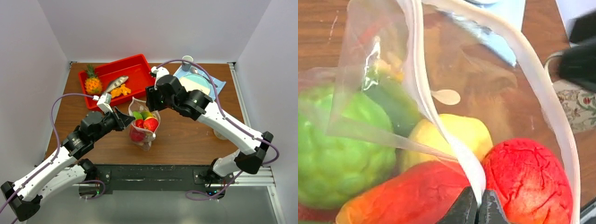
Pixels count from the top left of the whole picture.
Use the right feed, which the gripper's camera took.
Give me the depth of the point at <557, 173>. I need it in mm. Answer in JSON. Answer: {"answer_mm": 199}
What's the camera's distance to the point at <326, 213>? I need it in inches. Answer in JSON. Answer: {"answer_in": 9.0}
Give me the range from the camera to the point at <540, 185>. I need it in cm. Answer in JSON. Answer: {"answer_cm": 18.8}
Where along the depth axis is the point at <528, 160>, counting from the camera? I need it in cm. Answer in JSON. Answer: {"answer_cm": 19.9}
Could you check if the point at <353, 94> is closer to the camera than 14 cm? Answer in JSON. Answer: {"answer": false}
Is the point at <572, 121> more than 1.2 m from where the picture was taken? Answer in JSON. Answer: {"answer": false}
